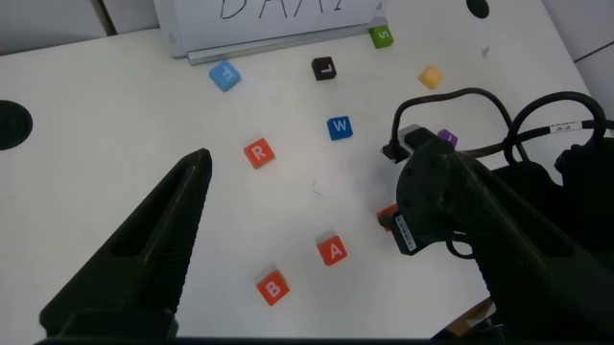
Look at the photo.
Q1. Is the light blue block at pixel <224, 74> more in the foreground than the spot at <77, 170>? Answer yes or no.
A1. no

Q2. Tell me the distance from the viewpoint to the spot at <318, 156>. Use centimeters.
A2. 44.6 cm

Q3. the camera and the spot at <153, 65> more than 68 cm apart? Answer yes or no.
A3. no

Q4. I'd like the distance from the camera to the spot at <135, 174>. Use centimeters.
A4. 37.0 cm

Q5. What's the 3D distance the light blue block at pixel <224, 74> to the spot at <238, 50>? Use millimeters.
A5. 44 mm

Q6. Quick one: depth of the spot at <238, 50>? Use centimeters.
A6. 42.8 cm

